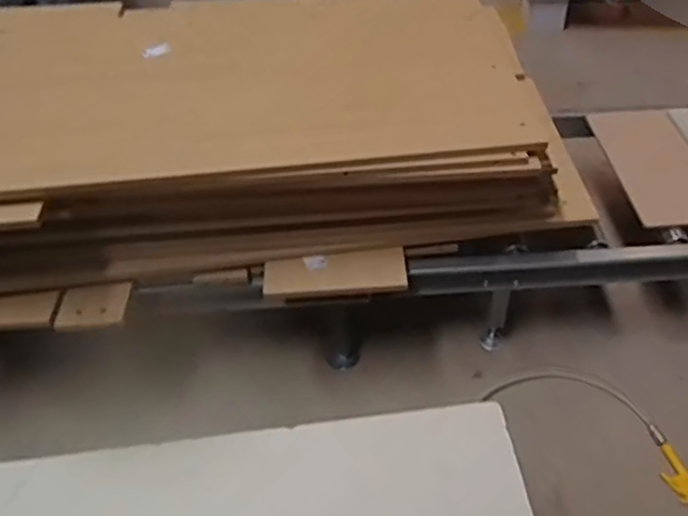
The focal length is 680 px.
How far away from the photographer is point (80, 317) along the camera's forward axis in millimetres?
1395

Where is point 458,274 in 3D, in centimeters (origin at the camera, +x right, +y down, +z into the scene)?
(25.7, 3.8, 150.3)

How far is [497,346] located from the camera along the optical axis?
1.693 metres

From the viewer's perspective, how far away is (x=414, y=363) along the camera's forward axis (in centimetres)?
168.3

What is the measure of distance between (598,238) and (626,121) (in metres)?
0.483

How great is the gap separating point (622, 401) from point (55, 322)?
124.4cm

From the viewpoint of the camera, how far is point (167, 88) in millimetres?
1555

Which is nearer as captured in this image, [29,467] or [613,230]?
[29,467]

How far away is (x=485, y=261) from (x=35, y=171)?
93.6 centimetres

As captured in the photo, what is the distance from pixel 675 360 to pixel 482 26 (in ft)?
3.069

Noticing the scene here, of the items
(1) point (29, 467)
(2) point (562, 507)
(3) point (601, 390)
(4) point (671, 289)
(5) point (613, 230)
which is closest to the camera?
(1) point (29, 467)

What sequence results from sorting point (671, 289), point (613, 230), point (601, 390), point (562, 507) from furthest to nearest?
point (613, 230) → point (671, 289) → point (601, 390) → point (562, 507)

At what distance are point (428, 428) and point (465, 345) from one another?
1.054m

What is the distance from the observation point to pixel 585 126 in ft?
6.154

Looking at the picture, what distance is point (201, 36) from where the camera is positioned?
1650mm

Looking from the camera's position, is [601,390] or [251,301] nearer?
[251,301]

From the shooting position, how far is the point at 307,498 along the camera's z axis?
65.1 cm

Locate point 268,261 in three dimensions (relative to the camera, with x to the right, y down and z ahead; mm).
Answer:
(-156, 7, 1436)

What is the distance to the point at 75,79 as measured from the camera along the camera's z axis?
1.529 metres

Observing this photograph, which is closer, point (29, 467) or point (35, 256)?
point (29, 467)

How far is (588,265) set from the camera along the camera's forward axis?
1.542m

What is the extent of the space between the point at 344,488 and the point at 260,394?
0.877m

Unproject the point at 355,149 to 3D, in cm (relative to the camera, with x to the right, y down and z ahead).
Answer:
(2.6, -23.4, 145.2)
